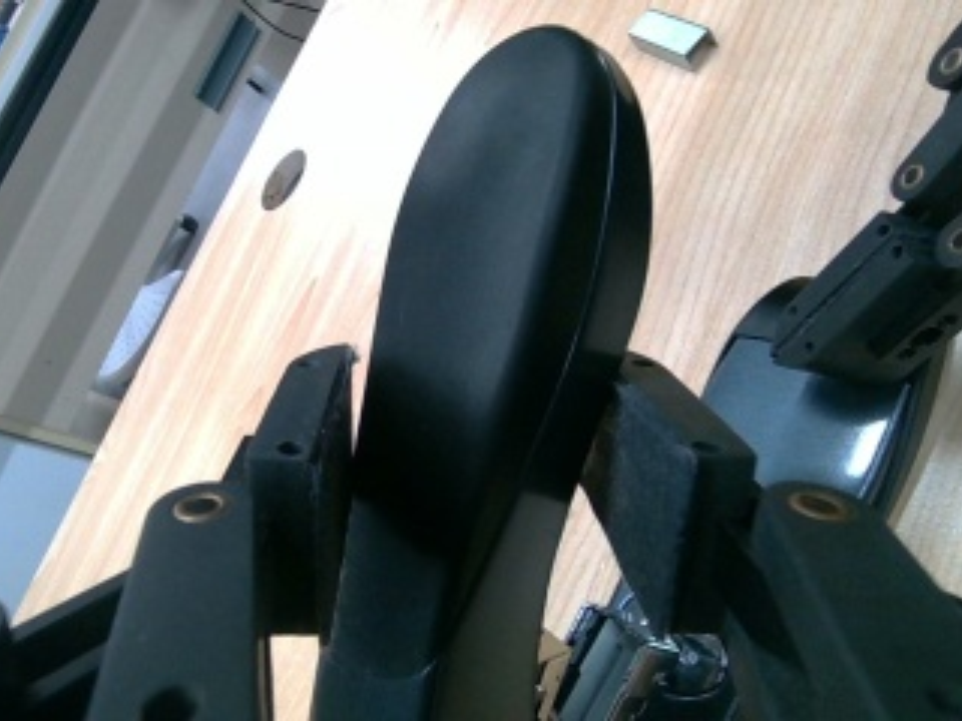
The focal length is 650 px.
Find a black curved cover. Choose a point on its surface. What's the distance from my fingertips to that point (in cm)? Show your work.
Where the fingertips would meet: at (456, 403), depth ≈ 11.4 cm
Black curved cover: at (518, 262), depth ≈ 7.2 cm
Forward = object depth - fingertip depth = 7.2 - 11.4 = -4.2 cm
Right of the fingertips ≈ 0.3 cm
Down from the fingertips ≈ -1.8 cm
Straight-line distance = √(forward² + right² + down²) = √((-4.2)² + 0.3² + (-1.8)²) = 4.6 cm
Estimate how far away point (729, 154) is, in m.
0.225
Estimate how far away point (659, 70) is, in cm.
26.1
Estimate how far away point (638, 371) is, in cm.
8.9
